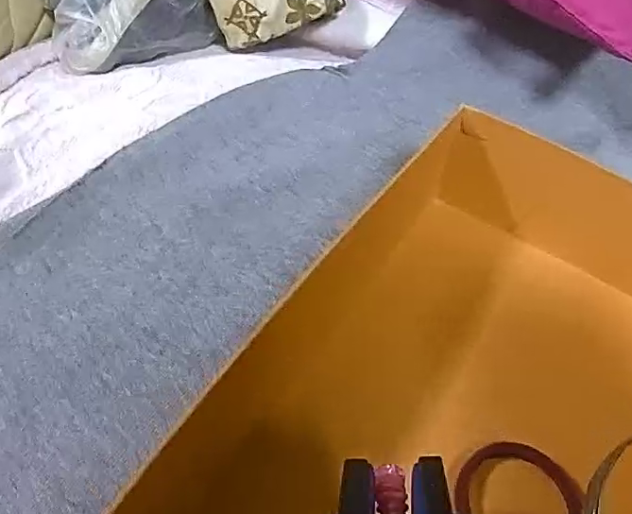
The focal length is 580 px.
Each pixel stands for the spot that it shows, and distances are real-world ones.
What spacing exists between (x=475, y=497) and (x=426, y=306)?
0.091 meters

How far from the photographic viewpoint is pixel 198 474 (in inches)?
6.38

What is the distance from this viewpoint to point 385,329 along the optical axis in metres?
0.241

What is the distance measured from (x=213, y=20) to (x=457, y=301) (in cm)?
35.0

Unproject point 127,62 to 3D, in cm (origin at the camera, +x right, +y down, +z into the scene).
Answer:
(-15.3, -15.8, 43.3)

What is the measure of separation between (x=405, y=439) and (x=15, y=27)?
1.501ft

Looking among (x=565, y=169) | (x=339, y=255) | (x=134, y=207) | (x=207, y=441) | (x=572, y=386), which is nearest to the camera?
(x=207, y=441)

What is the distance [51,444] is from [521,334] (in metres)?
0.202

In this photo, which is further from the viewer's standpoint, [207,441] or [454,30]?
[454,30]

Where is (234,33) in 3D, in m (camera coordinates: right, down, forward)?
(-0.072, -0.190, 0.466)

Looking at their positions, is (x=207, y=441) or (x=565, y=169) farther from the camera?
(x=565, y=169)

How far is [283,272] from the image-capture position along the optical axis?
0.868 ft

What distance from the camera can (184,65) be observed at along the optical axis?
442mm

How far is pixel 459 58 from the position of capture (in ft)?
1.463

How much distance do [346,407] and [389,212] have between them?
0.080 metres

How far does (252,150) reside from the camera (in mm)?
330

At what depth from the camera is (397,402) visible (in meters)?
0.215

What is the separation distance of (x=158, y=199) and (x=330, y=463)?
0.164m

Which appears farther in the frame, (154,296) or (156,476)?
(154,296)

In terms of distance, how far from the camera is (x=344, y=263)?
206mm

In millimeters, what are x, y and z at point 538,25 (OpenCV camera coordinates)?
(185, -206, 448)

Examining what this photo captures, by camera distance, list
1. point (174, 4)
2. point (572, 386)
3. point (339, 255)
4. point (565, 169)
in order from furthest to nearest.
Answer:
1. point (174, 4)
2. point (565, 169)
3. point (572, 386)
4. point (339, 255)

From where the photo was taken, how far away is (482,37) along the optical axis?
45.3 cm
